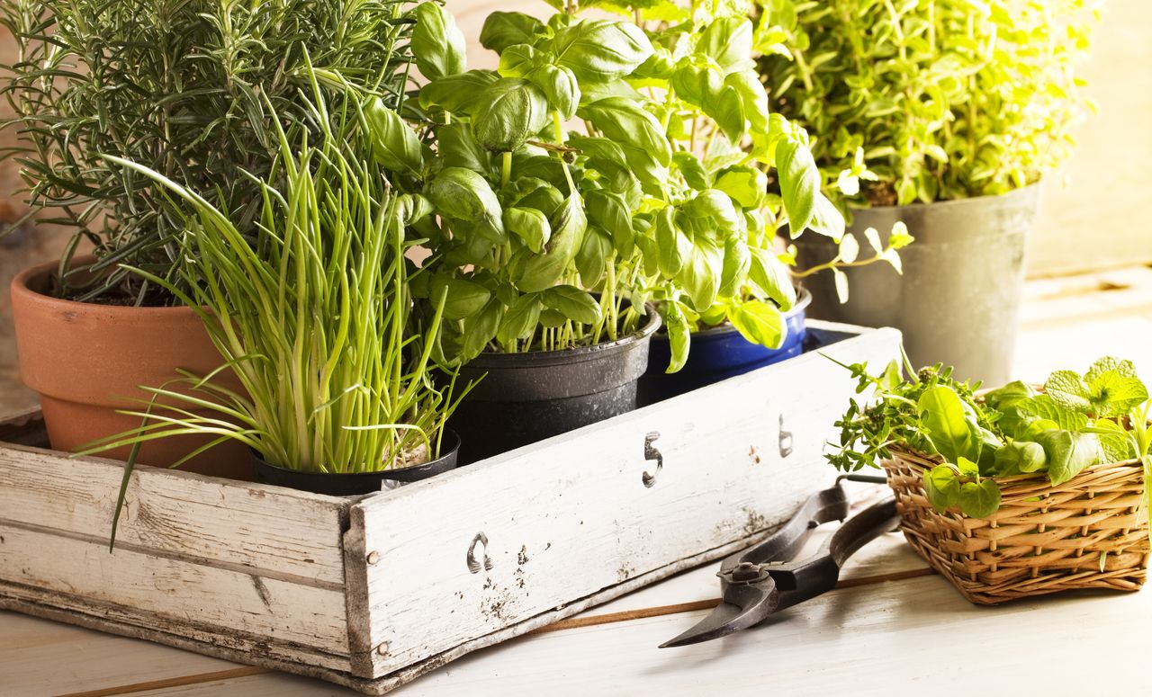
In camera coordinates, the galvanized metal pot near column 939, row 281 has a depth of 140cm.
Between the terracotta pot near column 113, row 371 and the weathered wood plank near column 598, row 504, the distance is 28cm.
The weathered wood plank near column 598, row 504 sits 108cm from the camera.
